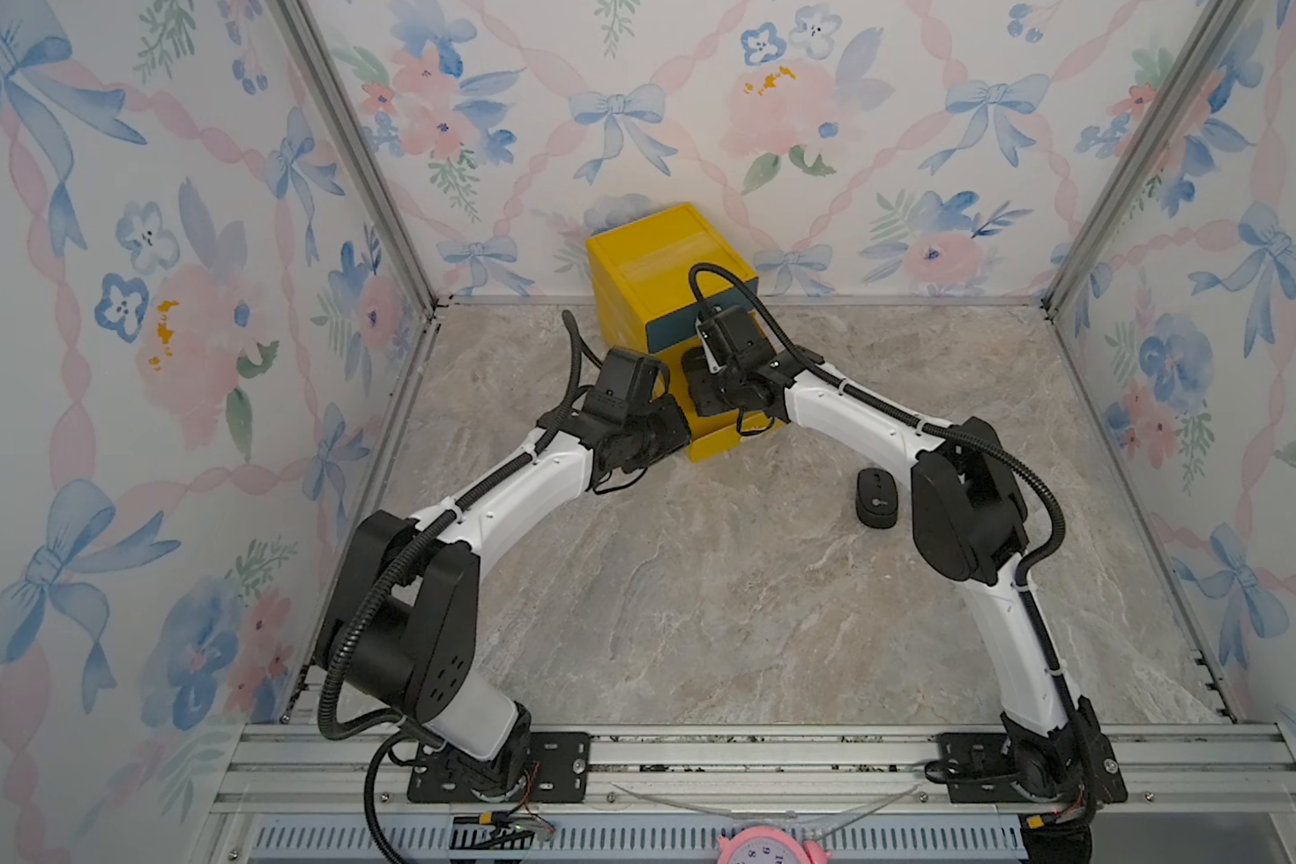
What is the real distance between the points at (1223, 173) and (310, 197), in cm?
124.6
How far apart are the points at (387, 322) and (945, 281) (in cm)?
102.0
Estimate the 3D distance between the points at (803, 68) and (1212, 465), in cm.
78.9
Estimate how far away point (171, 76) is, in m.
0.665
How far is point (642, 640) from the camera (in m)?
0.852
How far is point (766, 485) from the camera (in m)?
0.995
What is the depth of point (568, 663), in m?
0.837
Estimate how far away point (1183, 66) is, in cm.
90.5
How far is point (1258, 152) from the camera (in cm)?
82.8
